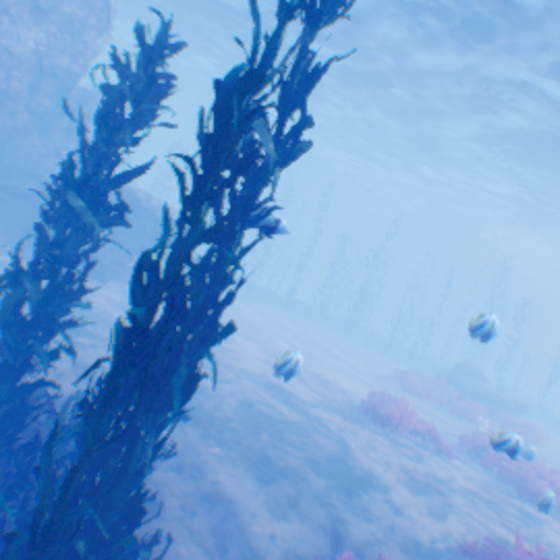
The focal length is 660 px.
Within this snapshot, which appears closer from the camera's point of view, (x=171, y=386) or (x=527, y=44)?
(x=171, y=386)

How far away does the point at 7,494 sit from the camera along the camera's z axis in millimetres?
8215

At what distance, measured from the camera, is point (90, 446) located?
5703 millimetres

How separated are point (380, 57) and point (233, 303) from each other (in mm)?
13096

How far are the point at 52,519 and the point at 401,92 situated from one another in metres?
29.4

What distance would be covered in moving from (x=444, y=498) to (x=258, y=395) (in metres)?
4.47

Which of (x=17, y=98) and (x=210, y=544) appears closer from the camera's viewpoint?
(x=210, y=544)

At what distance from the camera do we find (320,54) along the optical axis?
31649 mm

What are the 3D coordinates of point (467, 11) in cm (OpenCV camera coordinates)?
(623, -891, 2040)

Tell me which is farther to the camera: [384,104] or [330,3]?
[384,104]

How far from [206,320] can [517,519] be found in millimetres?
9487

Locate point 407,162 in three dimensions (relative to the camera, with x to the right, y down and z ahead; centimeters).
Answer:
(955, -880, 4756)

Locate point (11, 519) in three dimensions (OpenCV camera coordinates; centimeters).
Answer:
(-292, 258, 826)

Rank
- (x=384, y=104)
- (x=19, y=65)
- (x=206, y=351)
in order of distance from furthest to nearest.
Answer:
(x=384, y=104) > (x=19, y=65) > (x=206, y=351)

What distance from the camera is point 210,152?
6031 millimetres

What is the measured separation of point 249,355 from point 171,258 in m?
13.4

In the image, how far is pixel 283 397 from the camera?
52.1ft

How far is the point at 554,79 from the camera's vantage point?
2259 cm

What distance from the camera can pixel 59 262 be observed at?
827 centimetres

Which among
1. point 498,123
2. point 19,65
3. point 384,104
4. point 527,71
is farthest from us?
point 384,104

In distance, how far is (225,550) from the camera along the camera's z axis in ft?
31.2

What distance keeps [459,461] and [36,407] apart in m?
10.8

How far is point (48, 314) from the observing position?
27.8 ft
